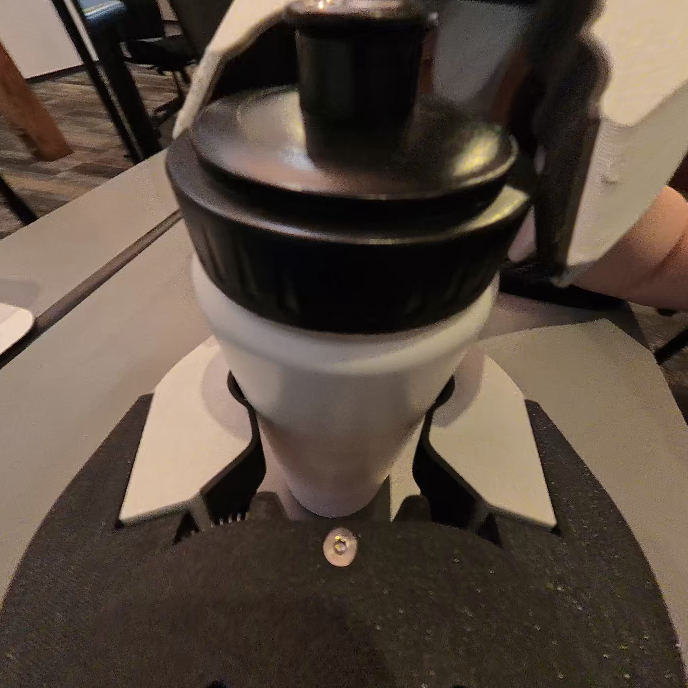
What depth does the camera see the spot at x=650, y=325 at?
1298 mm, roughly.

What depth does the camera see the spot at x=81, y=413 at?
229 mm, roughly.

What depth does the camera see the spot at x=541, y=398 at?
254 mm, roughly.

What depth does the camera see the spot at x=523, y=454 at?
70 mm, roughly.

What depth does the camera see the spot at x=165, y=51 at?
2077 mm, roughly.

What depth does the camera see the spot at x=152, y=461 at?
67 mm, roughly.

